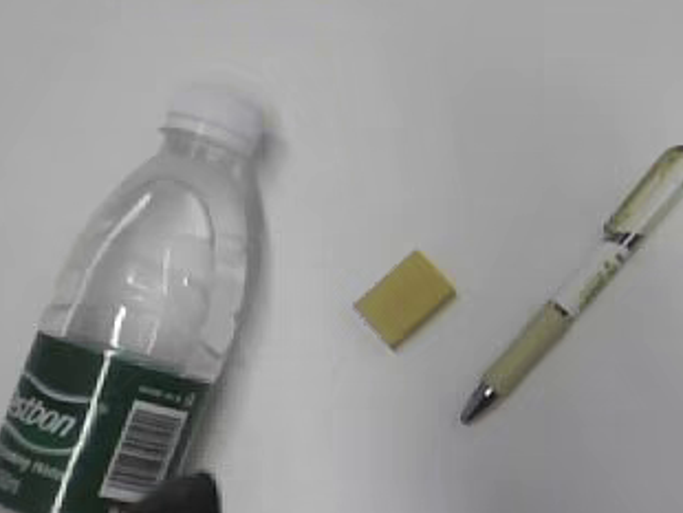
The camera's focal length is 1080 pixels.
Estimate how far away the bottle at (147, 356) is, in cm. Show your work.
Physical size ≈ 6.0 cm
Endpoints: (41, 314), (217, 385)
Size in the image = √((217 - 41)² + (385 - 314)²) = 190 px
Depth = focal length · physical size / size in the image = 1080 · 6.0 / 190 = 34.1 cm
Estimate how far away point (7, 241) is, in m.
0.400
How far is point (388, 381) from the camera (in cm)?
39.9
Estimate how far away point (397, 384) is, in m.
0.399
